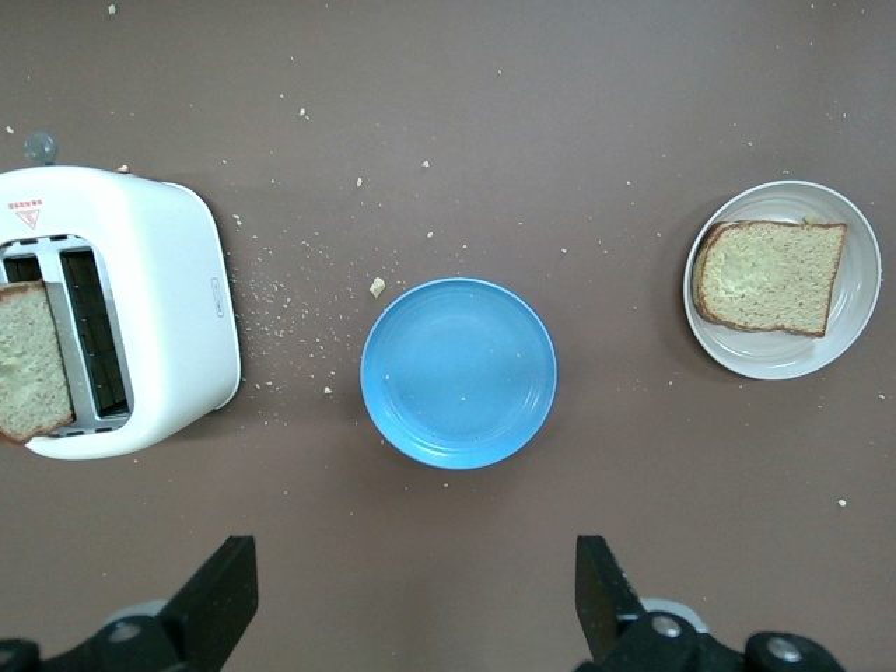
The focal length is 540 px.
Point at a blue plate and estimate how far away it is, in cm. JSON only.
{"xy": [458, 363], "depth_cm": 56.6}
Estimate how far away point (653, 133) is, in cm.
53.7
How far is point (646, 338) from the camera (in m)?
0.57
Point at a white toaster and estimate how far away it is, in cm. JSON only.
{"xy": [122, 248], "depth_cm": 39.4}
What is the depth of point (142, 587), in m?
0.61
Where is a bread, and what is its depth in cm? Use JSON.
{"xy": [763, 273], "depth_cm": 53.7}
